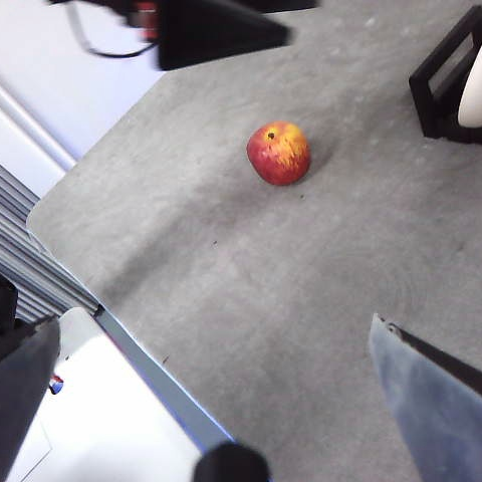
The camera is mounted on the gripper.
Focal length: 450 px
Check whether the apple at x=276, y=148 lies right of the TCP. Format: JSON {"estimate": true}
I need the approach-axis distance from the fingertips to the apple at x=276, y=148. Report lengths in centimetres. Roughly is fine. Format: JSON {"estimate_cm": 41}
